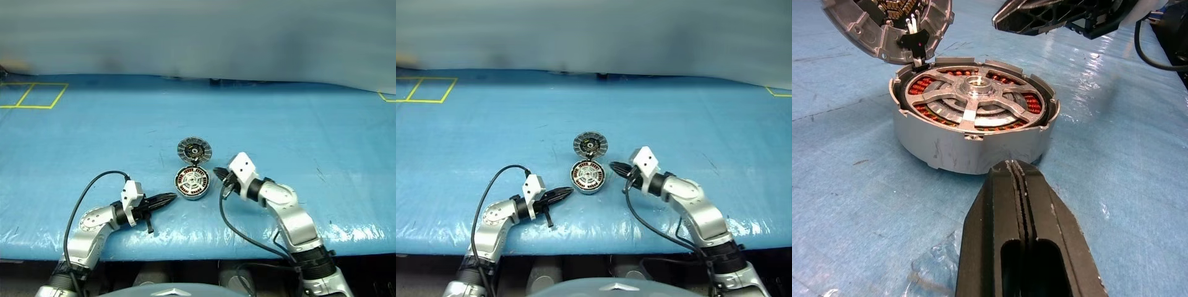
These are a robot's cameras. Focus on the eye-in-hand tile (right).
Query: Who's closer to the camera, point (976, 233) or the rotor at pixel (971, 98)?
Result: point (976, 233)
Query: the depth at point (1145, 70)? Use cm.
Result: 34.3cm
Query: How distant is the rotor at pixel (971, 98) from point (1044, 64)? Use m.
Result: 0.196m
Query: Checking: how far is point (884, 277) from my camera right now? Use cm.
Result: 8.5cm
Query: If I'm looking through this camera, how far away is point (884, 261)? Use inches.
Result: 3.5in
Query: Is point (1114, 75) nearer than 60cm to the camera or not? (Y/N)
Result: Y
